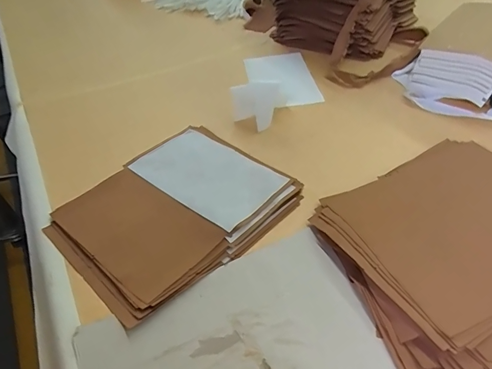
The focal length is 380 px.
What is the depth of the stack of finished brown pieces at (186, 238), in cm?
44.3
